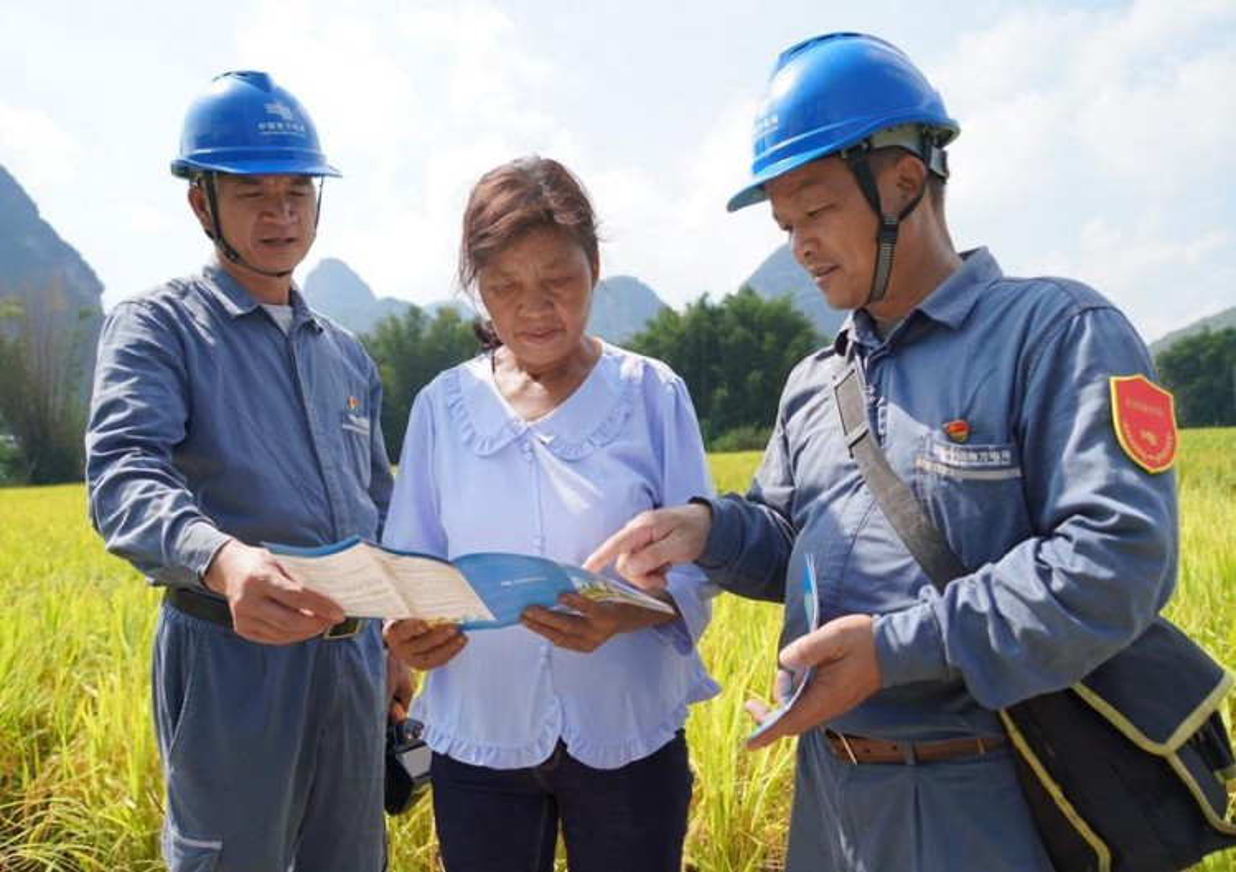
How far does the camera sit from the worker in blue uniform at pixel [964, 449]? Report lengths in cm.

About 153.3 centimeters.

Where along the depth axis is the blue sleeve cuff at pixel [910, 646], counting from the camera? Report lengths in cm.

About 146.8 centimeters.

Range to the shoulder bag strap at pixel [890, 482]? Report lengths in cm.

About 158.8 centimeters.

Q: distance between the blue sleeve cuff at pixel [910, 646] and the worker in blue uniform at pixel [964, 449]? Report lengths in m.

About 0.249 meters.

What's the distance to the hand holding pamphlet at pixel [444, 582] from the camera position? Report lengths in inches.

About 63.8 inches.

